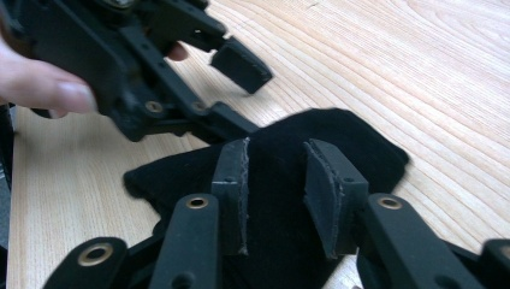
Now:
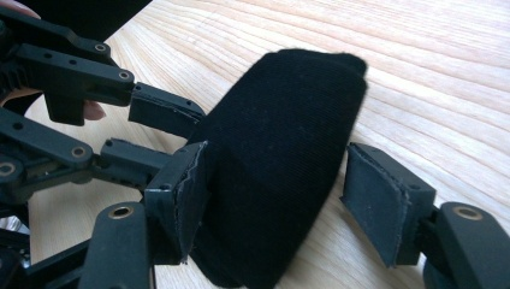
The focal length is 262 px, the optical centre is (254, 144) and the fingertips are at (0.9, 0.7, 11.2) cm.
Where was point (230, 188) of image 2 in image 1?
[266, 184]
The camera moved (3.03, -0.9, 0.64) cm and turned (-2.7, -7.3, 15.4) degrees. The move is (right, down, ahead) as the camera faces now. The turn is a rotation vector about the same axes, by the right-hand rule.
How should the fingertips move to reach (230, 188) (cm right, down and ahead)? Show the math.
Same point in image 1: (266, 184)
Lens distortion: small
With the camera's turn undone = (266, 184) rotated by (2.7, 7.3, -15.4) degrees = (308, 163)
Parallax in x = 308 − 230 = 78 px
Pixels from centre = 308 − 254 = 54 px
Depth = (focal length × move right − pixels from centre × move ahead) / parallax = (262 × 3.03 − 54 × 0.64) / 78 = (793.86 − 34.56) / 78 = 759.3 / 78 = 9.7 cm
Right of the camera = (x − centre x) × depth / focal length = (230 − 254) × 9.7 / 262 = -0.9 cm
Down from the camera = (y − centre y) × depth / focal length = (188 − 144) × 9.7 / 262 = 1.6 cm
From the fingertips = (right, down, depth) − fingertips = (-0.9, 1.6, 9.7) − (0.9, 0.7, 11.2) = (-1.8, 0.9, -1.5) cm
If I closed now, would that point be between the fingertips? yes
